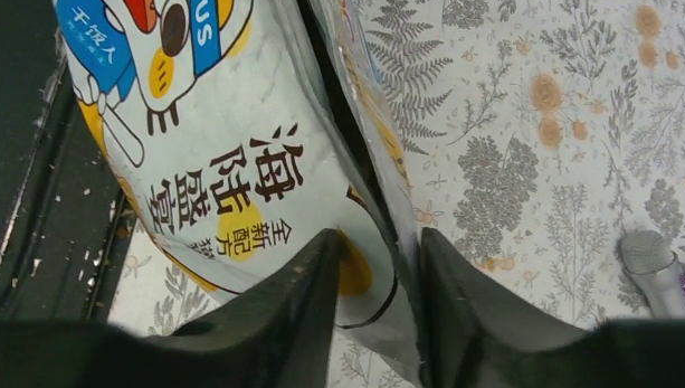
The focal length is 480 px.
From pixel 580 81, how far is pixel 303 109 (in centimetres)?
43.7

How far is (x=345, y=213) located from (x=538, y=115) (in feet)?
1.284

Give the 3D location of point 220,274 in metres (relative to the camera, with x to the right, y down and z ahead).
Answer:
(-0.049, 0.033, 0.203)

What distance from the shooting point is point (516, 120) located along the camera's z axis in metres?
0.468

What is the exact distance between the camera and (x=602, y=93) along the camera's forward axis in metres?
0.501

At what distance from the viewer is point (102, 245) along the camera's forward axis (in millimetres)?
363

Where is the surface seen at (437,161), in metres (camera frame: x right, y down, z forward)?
(0.088, -0.030, 0.441)

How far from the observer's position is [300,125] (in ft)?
0.528

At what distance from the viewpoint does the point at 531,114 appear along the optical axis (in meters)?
0.473

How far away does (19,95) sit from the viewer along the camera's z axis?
0.353 metres

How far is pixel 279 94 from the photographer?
0.546 feet

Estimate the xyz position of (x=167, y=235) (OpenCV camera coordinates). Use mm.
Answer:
(-77, 18, 221)

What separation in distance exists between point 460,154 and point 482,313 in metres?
0.382

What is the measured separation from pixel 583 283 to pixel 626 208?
0.099m

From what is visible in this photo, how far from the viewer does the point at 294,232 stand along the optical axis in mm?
167

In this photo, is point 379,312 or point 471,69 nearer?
point 379,312

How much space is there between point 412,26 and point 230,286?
1.081 feet

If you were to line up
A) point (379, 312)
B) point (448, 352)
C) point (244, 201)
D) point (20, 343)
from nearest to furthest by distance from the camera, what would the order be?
point (20, 343)
point (448, 352)
point (379, 312)
point (244, 201)

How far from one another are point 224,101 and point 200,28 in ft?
0.110

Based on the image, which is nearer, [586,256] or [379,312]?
[379,312]

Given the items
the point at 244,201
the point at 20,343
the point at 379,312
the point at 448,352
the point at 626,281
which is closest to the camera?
the point at 20,343

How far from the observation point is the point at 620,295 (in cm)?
48.7
